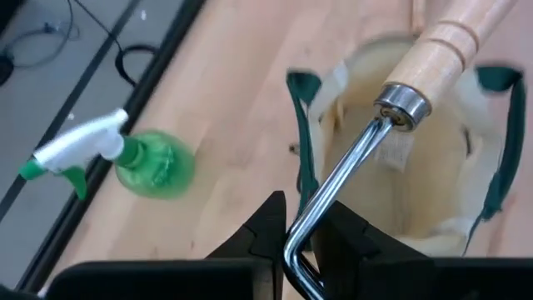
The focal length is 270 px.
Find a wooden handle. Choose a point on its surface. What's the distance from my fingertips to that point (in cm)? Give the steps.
Where the fingertips would meet: pixel (293, 199), depth: about 11.0 cm
Wooden handle: pixel (431, 66), depth: about 7.5 cm
Ahead = object depth - fingertip depth = 7.5 - 11.0 = -3.5 cm
Right of the fingertips: about 3.5 cm
Down from the fingertips: about -4.3 cm
Straight-line distance = sqrt(ahead^2 + right^2 + down^2) = sqrt((-3.5)^2 + 3.5^2 + (-4.3)^2) = 6.6 cm
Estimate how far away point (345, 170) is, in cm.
8.0
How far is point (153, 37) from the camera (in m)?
1.54
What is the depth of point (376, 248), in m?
0.06
